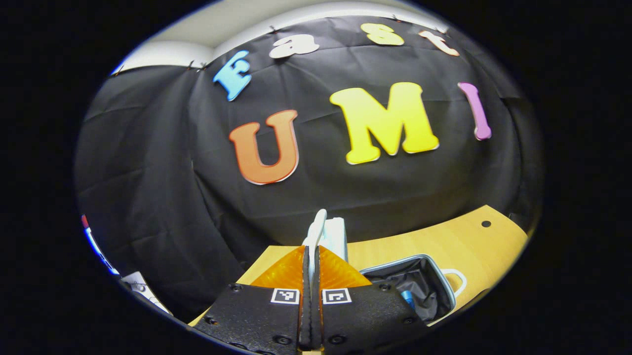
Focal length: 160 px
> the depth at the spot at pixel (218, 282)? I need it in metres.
0.550 m
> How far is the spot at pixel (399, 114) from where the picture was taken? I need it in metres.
0.422 m
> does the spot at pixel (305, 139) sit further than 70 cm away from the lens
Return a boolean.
false
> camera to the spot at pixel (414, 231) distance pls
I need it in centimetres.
49.4 cm
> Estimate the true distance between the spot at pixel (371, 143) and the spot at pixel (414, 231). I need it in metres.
0.415 m
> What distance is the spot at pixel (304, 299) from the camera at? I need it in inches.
2.4 in
